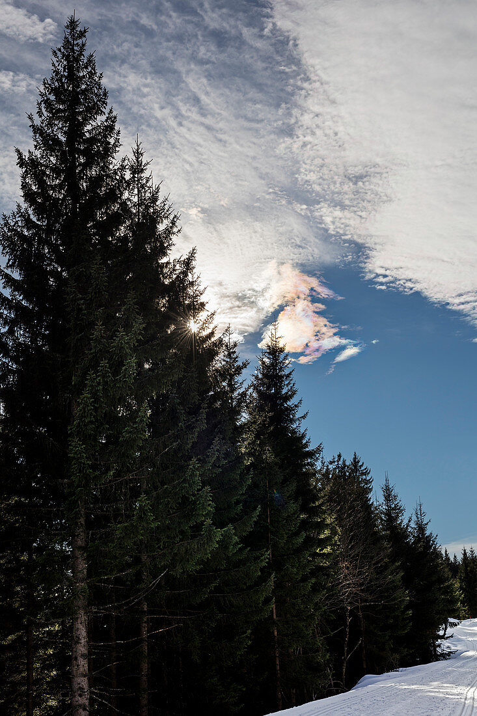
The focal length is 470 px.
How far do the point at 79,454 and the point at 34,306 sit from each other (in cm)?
394

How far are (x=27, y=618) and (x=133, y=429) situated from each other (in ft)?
16.4

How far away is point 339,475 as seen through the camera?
3666 cm

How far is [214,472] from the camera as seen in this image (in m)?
12.5

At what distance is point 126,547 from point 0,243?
7353 millimetres

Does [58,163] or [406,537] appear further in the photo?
[406,537]

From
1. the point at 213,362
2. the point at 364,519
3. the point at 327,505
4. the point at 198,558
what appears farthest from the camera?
the point at 364,519

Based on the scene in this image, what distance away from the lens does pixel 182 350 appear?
13.7 meters

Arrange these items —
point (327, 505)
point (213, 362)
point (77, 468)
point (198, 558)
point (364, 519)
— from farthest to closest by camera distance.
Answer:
point (364, 519) > point (327, 505) > point (213, 362) > point (198, 558) > point (77, 468)

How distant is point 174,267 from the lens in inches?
558

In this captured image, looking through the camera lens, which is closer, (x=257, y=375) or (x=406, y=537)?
(x=257, y=375)

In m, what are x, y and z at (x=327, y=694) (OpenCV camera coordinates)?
(4.21, 15.98, 22.12)

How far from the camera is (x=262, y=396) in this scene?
22.2 metres

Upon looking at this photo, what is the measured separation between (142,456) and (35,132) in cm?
850

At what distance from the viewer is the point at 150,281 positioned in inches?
511

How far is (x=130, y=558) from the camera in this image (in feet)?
36.1

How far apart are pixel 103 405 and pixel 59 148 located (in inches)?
271

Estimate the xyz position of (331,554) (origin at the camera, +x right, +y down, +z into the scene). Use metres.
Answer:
(3.93, 8.28, 19.64)

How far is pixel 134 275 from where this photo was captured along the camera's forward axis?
11.8 m

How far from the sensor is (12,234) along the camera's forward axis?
1079 cm

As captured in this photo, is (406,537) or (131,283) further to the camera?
(406,537)

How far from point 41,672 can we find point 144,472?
27.1 ft

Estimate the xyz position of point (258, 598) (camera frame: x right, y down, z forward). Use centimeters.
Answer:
(58, 717, 1388)
